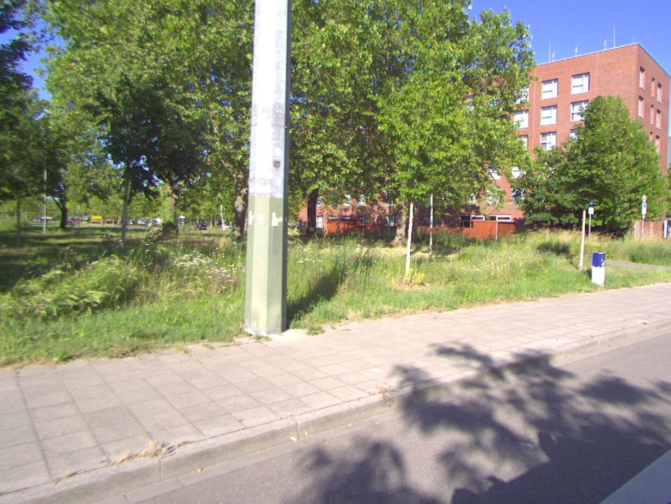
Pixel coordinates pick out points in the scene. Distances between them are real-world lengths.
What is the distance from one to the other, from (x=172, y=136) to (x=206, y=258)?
15.7 ft

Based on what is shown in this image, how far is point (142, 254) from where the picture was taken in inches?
327

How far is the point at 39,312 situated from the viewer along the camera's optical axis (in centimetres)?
620

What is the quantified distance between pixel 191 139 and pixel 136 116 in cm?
171

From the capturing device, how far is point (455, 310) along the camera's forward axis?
826 cm

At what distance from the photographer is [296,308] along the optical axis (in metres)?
7.38

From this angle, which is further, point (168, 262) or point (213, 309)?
point (168, 262)

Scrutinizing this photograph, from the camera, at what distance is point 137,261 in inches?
320

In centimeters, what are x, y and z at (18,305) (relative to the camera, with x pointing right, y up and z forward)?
(-378, -61, 603)

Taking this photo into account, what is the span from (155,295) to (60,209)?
62.5 metres

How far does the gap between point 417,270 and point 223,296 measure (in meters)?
4.87

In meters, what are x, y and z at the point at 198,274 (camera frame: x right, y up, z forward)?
(-2.27, -0.37, 8.25)

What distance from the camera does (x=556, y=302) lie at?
9.49 m

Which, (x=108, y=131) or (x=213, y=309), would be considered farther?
(x=108, y=131)

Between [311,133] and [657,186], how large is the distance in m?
37.6

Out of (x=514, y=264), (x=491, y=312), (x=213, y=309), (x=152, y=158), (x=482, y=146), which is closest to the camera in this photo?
(x=213, y=309)

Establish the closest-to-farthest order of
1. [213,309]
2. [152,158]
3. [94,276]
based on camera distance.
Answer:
1. [94,276]
2. [213,309]
3. [152,158]

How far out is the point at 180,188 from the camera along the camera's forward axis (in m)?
29.6

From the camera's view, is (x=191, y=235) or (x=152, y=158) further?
(x=152, y=158)

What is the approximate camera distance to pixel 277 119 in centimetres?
623

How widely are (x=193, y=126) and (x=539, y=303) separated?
33.8ft

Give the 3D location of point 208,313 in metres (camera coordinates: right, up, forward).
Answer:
(-1.82, -0.85, 7.09)

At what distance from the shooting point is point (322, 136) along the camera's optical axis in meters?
20.3
